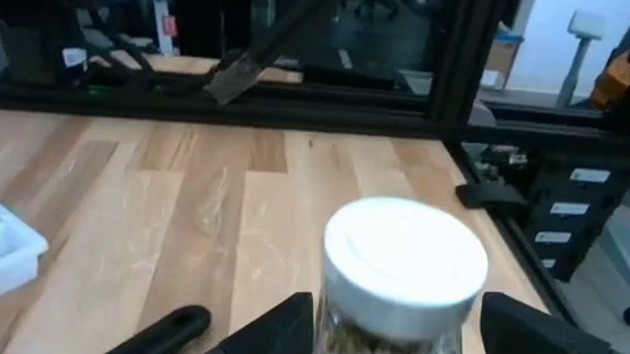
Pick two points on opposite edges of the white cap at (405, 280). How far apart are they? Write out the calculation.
Actual span ~ 3.4 cm
Opposite edges: (405, 200), (405, 340)
Span in the image = 340 - 200 = 140 px
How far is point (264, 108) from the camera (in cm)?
39.7
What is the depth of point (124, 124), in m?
0.37
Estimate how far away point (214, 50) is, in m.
0.78
